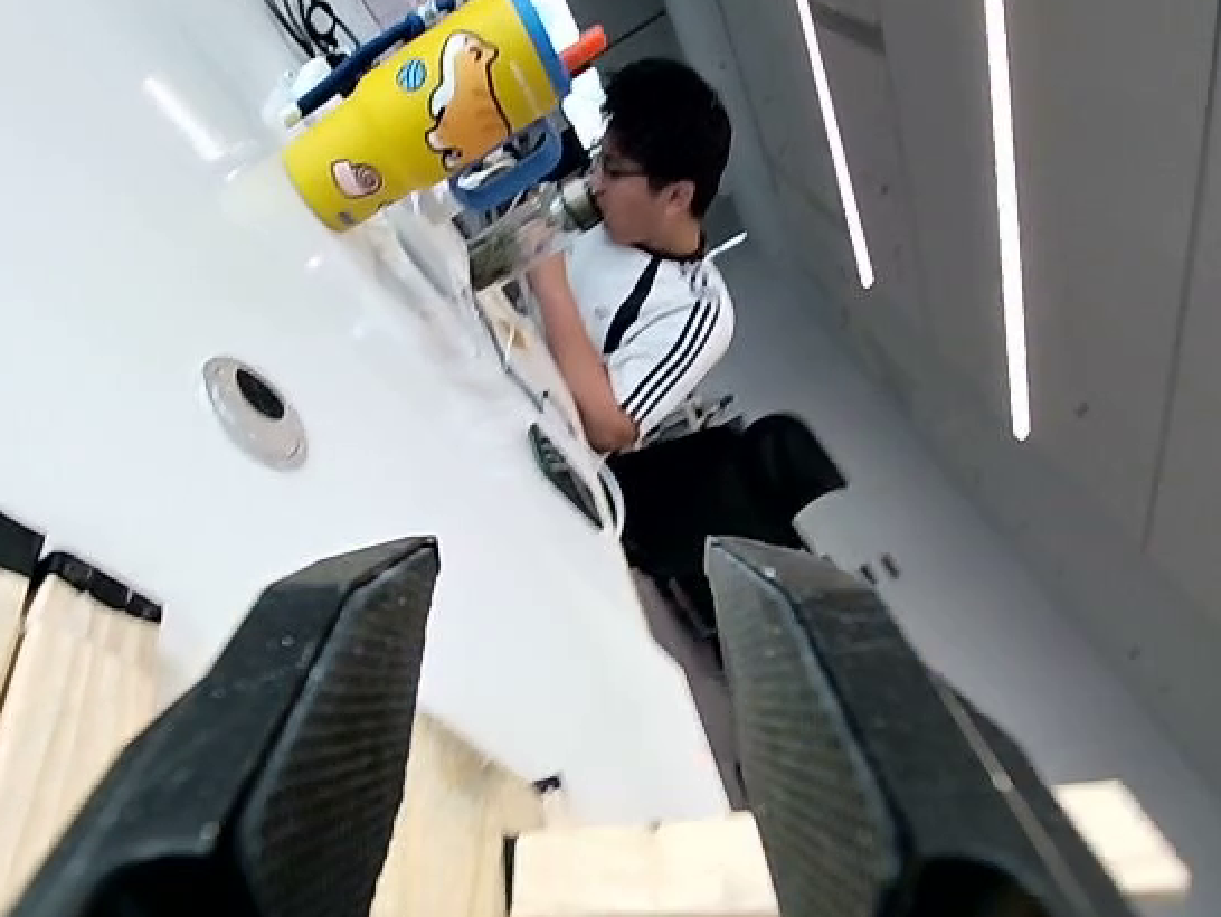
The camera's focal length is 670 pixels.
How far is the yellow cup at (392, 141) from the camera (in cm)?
46.1
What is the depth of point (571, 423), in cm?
100.1
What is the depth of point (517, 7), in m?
0.446
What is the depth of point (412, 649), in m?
0.090
